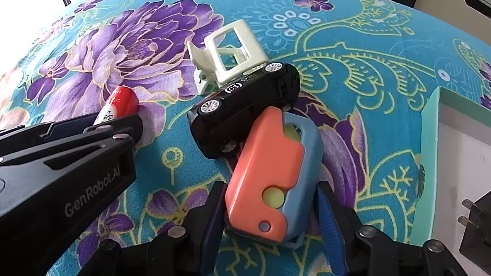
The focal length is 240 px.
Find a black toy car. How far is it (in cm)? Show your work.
Location: (242, 108)
Endpoints: (196, 144), (294, 66)
Size in pixels = sqrt((294 - 196)^2 + (144 - 66)^2) = 125 px
Actual size ≈ 7.3 cm
Depth = focal length * actual size / size in pixels = 240 * 7.3 / 125 = 14.0 cm
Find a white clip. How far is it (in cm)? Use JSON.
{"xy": [231, 54], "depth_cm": 15.2}
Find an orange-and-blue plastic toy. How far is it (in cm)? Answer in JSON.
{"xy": [270, 182], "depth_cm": 10.7}
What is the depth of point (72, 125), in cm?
11.3
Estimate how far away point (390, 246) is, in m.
0.07
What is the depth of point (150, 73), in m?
0.17
